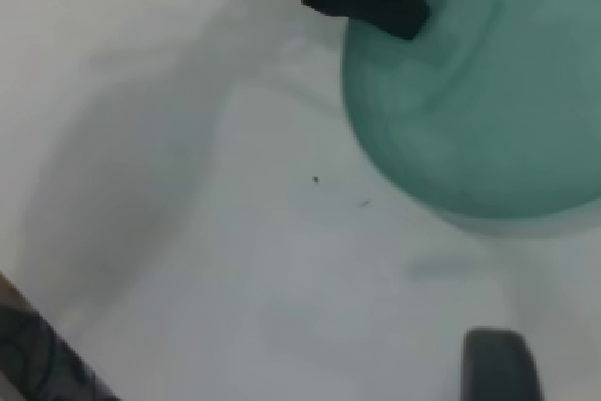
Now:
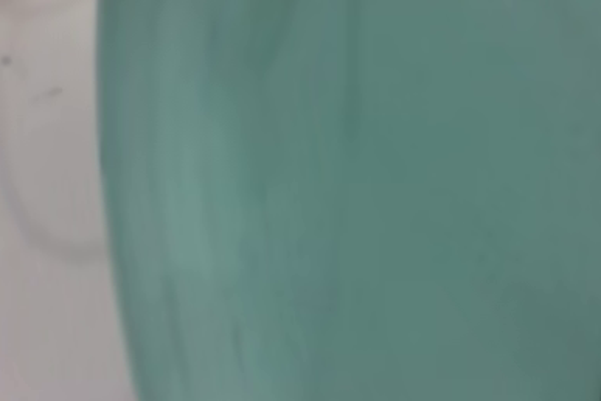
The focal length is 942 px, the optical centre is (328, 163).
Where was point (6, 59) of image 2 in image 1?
[317, 178]
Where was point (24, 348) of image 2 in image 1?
out of view
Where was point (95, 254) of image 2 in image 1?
[442, 330]
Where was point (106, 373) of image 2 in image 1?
out of view
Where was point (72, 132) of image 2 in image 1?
[393, 229]
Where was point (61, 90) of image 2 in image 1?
[374, 196]
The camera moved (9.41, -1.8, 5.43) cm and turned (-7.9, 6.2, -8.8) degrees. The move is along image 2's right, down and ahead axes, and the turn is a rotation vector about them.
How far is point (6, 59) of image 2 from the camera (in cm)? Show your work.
Same point in image 1: (317, 178)
Lens distortion: small
Without the rotation = (317, 178) rotated by (7.9, -6.2, 8.8) degrees = (222, 38)
Shift in x = 222 - 6 = 216 px
Pixels from centre = 222 - 328 = -106 px
Depth = (focal length * move right - pixels from centre * move ahead) / shift = (942 * 9.41 - (-106) * 5.43) / 216 = (8864.22 - (-575.58)) / 216 = 9439.8 / 216 = 43.7 cm
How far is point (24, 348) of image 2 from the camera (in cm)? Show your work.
Same point in image 1: out of view, so can't triangulate
Depth by eye ≈ 39.2 cm
